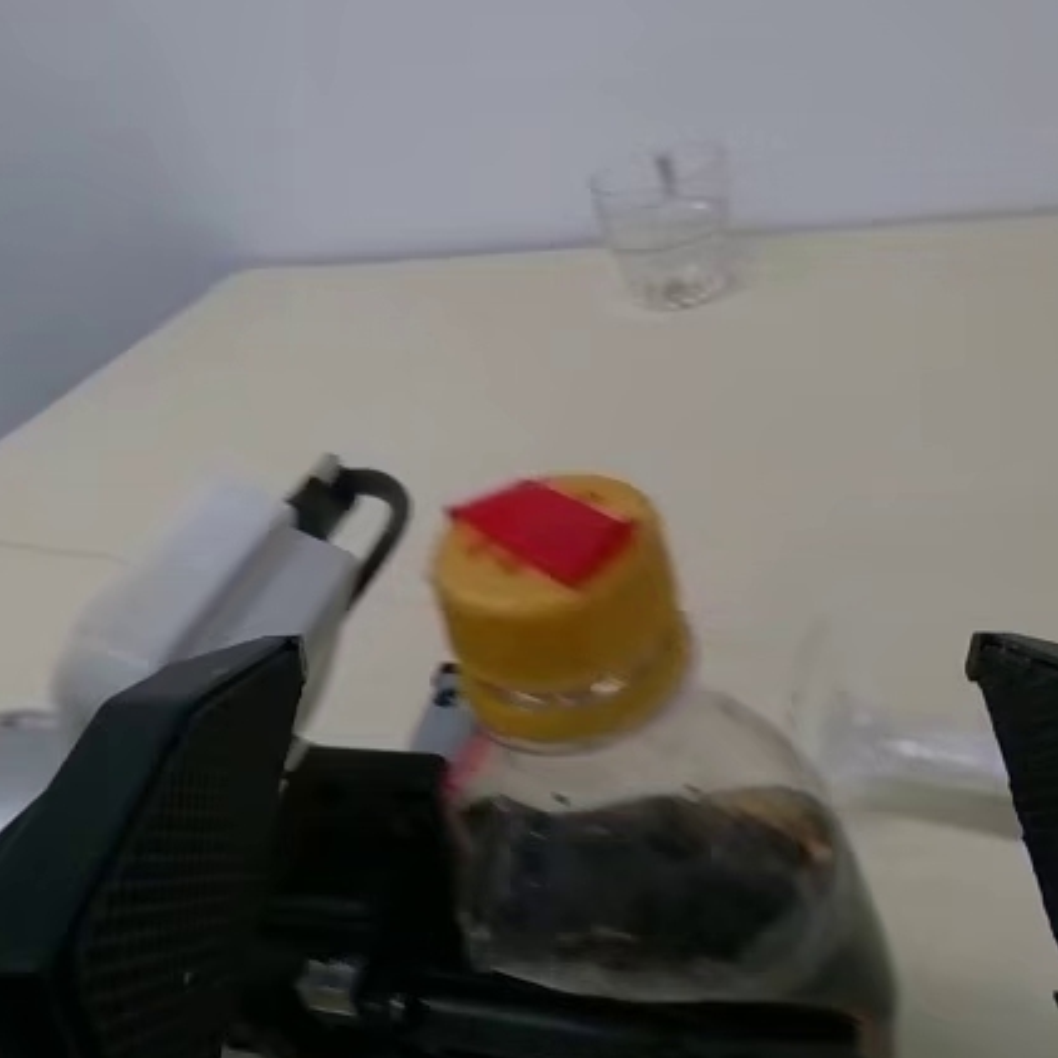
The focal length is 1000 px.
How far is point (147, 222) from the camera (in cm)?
89.7
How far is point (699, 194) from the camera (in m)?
0.595
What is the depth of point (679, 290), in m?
0.609
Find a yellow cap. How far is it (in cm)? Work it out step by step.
Pixel: (559, 596)
Opposite edges: (450, 638), (671, 581)
Size in pixels = sqrt((671 - 450)**2 + (638 - 581)**2) = 228 px
Physical size ~ 2.7 cm
Distance from the camera = focal length * physical size / size in pixels = 1000 * 2.7 / 228 = 11.8 cm
